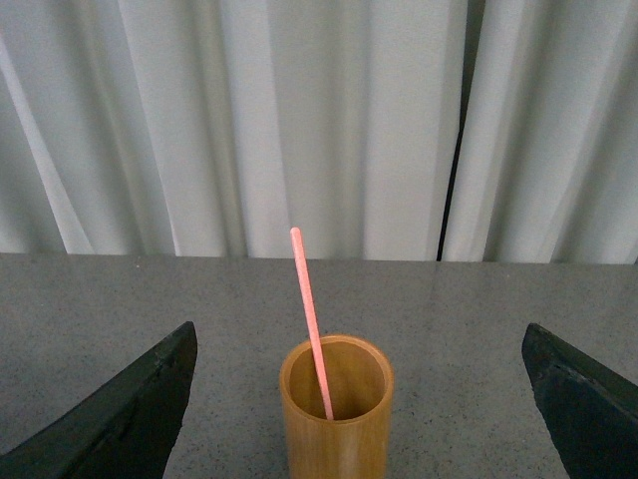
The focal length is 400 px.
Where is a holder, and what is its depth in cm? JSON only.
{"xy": [335, 444], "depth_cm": 25.8}
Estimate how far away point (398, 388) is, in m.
0.432
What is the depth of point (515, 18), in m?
0.459
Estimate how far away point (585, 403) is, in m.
0.078
